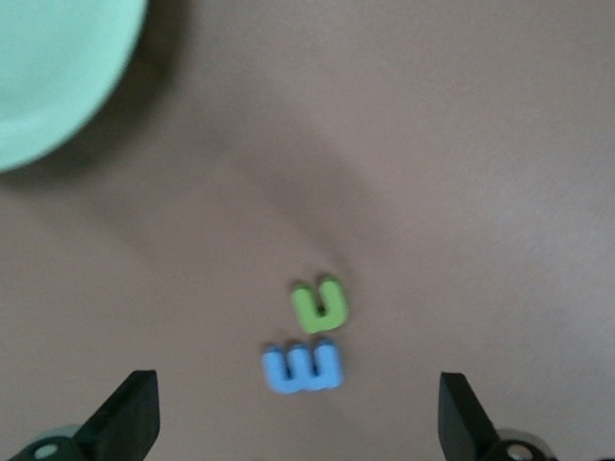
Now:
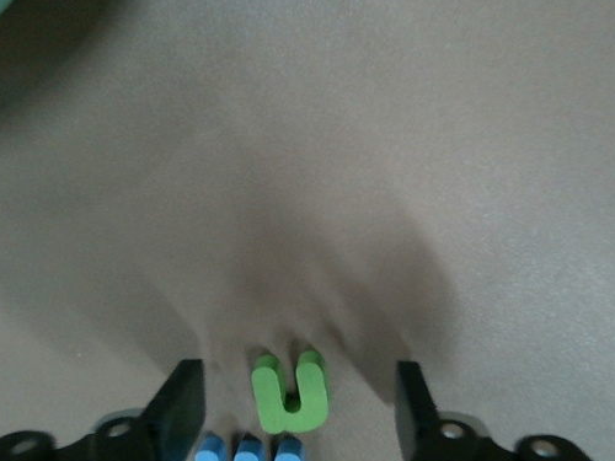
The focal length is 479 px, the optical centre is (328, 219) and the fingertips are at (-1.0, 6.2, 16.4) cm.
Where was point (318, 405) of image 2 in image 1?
[339, 308]
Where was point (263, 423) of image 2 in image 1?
[304, 327]
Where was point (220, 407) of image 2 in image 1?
[276, 323]
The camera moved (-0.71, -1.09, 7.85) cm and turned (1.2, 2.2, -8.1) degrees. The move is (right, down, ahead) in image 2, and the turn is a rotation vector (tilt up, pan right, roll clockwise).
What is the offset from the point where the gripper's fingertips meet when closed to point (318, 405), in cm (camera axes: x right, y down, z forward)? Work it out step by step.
Match in image 1: (339, 308)
Lens distortion: small
With the camera's turn undone = (339, 308) rotated by (-1.2, -2.2, 8.1) degrees = (307, 318)
Disparity in y = 318 − 405 = -87 px
Pixels from centre = 318 − 219 = 99 px
Depth = (focal length × move down − pixels from centre × move ahead) ÷ disparity = (479 × (-1.09) − 99 × 7.85) ÷ (-87) = (-522.11 − 777.15) ÷ (-87) = -1299.26 ÷ (-87) = 14.9 cm
Right of the camera = (x − centre x) × depth ÷ focal length = (318 − 328) × 14.9 ÷ 479 = -0.3 cm
Down from the camera = (y − centre y) × depth ÷ focal length = (405 − 219) × 14.9 ÷ 479 = 5.8 cm
From the fingertips = (right, down, depth) − fingertips = (-0.3, 5.8, 14.9) − (-1.0, 6.2, 16.4) = (0.7, -0.4, -1.5) cm
Between the fingers? yes
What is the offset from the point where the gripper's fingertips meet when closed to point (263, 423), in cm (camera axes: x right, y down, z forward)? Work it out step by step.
Match in image 1: (304, 327)
Lens distortion: small
With the camera's turn undone = (304, 327) rotated by (-1.2, -2.2, 8.1) degrees = (270, 332)
Disparity in y = 332 − 423 = -91 px
Pixels from centre = 332 − 219 = 113 px
Depth = (focal length × move down − pixels from centre × move ahead) ÷ disparity = (479 × (-1.09) − 113 × 7.85) ÷ (-91) = (-522.11 − 887.05) ÷ (-91) = -1409.16 ÷ (-91) = 15.5 cm
Right of the camera = (x − centre x) × depth ÷ focal length = (263 − 328) × 15.5 ÷ 479 = -2.1 cm
Down from the camera = (y − centre y) × depth ÷ focal length = (423 − 219) × 15.5 ÷ 479 = 6.6 cm
From the fingertips = (right, down, depth) − fingertips = (-2.1, 6.6, 15.5) − (-1.0, 6.2, 16.4) = (-1.1, 0.4, -0.9) cm
Between the fingers? yes
